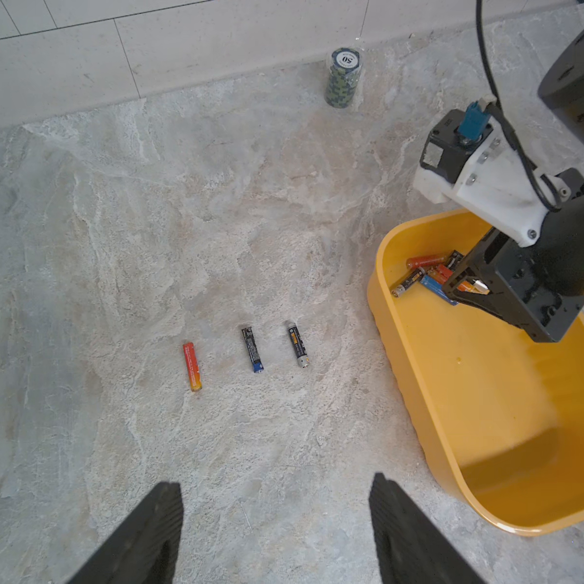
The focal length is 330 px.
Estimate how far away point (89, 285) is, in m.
0.326
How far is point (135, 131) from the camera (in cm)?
39.1
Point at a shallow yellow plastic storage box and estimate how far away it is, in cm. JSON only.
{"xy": [527, 420], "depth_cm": 30.9}
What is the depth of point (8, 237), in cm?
33.7
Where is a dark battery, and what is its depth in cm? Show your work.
Pixel: (248, 329)
Edges: (245, 327), (259, 372)
Span in the image = sqrt((259 - 245)^2 + (372 - 327)^2) = 47 px
Physical span: about 4.2 cm
Depth = focal length * physical span / span in the image = 330 * 4.2 / 47 = 29.5 cm
